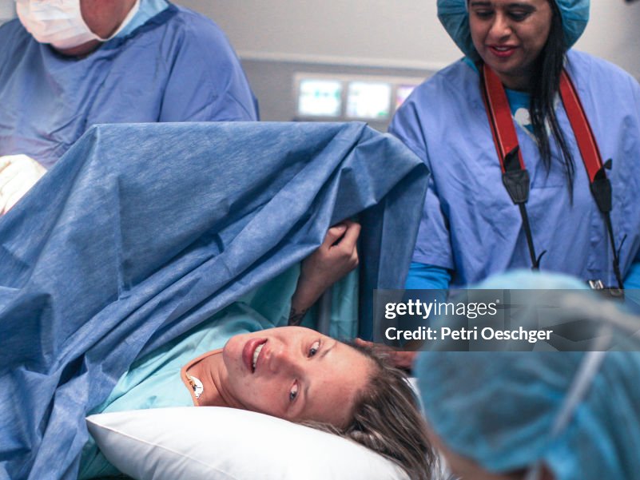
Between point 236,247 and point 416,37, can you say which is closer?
point 236,247

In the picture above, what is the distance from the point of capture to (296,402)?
1460 millimetres

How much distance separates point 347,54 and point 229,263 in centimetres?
172

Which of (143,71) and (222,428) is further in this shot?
(143,71)

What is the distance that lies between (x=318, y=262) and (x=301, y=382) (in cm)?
28

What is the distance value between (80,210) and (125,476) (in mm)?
486

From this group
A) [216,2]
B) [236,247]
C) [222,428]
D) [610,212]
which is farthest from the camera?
[216,2]

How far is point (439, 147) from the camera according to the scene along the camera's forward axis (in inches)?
75.0

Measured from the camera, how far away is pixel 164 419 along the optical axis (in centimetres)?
135

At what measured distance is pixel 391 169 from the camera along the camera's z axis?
1687 millimetres

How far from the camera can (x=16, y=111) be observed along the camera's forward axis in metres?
2.06

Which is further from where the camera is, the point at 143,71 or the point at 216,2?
the point at 216,2

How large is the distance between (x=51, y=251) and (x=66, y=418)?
283mm

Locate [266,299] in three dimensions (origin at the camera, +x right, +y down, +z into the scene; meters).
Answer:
(-0.11, 0.13, 1.76)

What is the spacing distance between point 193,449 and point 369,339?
58 centimetres

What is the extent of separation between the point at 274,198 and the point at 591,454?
1.11 meters

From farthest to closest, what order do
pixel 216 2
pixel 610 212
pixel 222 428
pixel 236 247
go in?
pixel 216 2
pixel 610 212
pixel 236 247
pixel 222 428

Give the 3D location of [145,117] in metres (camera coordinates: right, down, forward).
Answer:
(-0.42, -0.29, 2.00)

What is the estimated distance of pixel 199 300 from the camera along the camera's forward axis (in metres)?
1.57

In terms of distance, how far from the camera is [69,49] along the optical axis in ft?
6.86

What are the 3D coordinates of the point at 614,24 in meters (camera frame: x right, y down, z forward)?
(1.10, -0.81, 3.15)

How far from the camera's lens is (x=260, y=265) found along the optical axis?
1.63 m

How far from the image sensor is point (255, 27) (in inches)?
122
